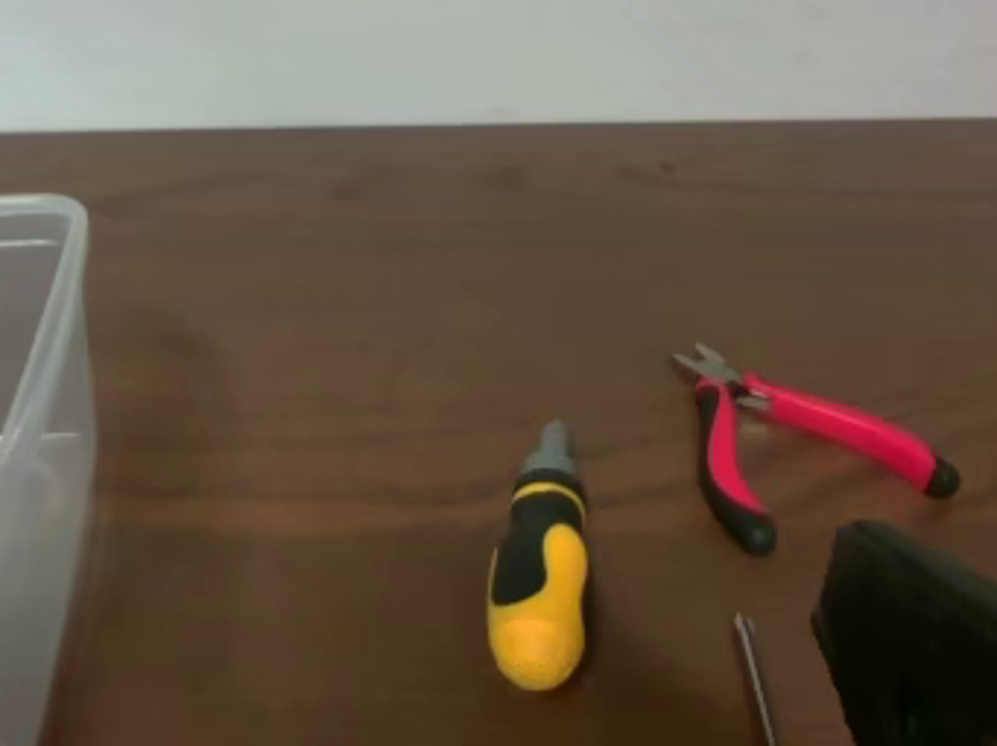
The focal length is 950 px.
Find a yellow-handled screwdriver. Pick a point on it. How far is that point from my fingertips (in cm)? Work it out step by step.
Where the fingertips would meet: at (357, 602), depth ≈ 9.5 cm
Yellow-handled screwdriver: at (539, 560), depth ≈ 27.3 cm
Forward = object depth - fingertip depth = 27.3 - 9.5 = 17.8 cm
Right of the fingertips ≈ 5.2 cm
Down from the fingertips ≈ 5.3 cm
Distance = √(forward² + right² + down²) = √(17.8² + 5.2² + 5.3²) = 19.3 cm
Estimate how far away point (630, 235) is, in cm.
49.3
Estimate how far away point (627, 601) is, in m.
0.30
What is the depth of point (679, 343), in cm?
41.2
